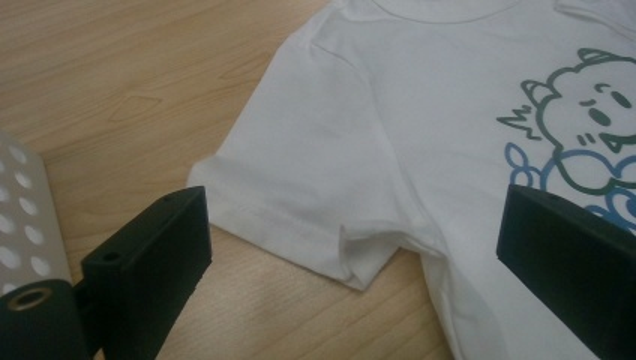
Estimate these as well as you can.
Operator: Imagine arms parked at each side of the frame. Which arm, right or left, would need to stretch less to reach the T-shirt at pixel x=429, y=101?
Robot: right
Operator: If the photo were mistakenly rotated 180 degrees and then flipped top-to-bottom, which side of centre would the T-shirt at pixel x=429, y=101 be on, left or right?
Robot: left
